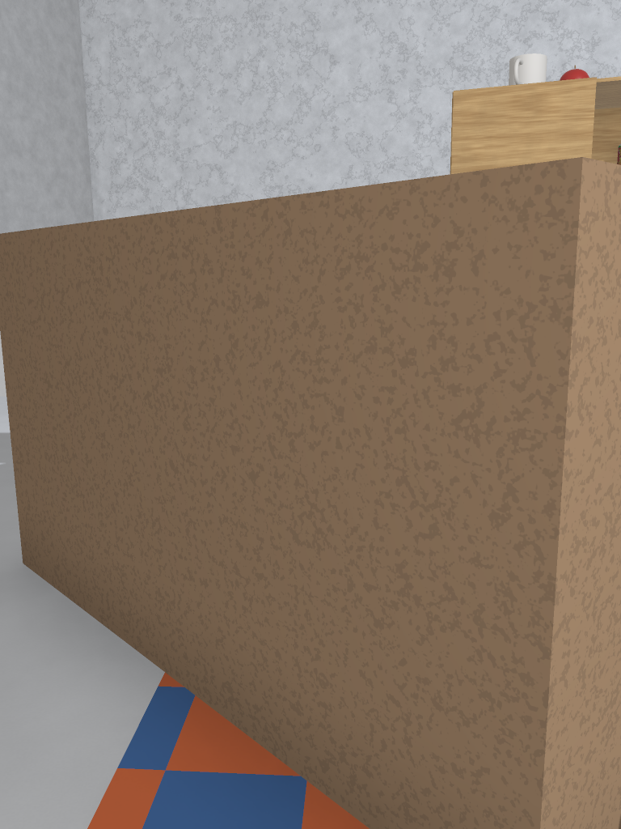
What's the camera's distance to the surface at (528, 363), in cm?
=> 13.8 cm.
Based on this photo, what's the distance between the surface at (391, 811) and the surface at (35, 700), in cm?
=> 13.9 cm.
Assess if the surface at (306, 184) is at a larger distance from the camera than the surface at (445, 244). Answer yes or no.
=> Yes.
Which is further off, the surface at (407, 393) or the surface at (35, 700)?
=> The surface at (35, 700).
